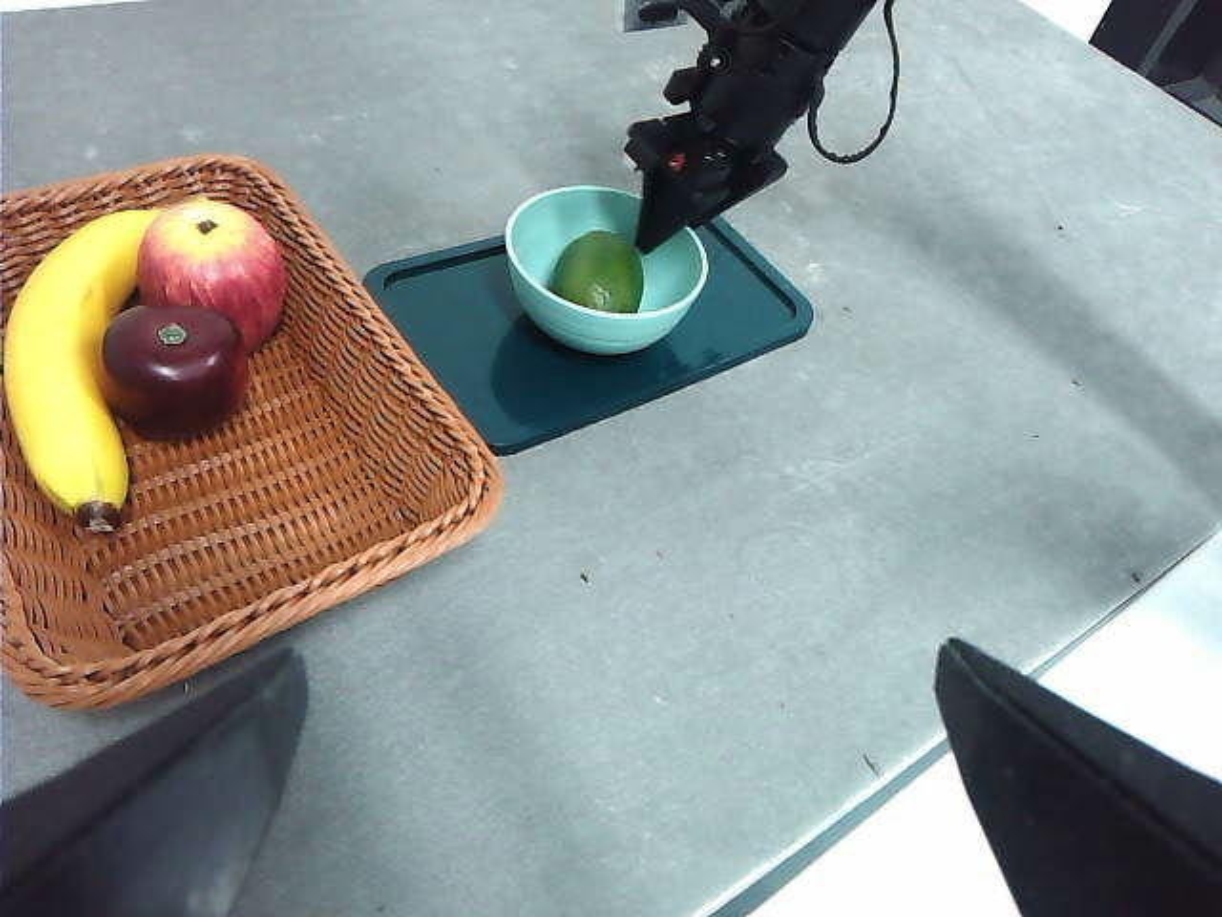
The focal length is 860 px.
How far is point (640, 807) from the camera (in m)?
0.364
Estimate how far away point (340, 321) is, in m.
0.443
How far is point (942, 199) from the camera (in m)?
0.717
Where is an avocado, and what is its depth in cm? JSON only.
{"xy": [600, 270], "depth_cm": 50.1}
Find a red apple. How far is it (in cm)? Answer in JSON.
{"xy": [212, 266], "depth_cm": 41.7}
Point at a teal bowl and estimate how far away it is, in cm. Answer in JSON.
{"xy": [571, 327], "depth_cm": 48.4}
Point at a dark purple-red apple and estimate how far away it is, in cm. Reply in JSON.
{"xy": [172, 369], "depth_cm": 38.4}
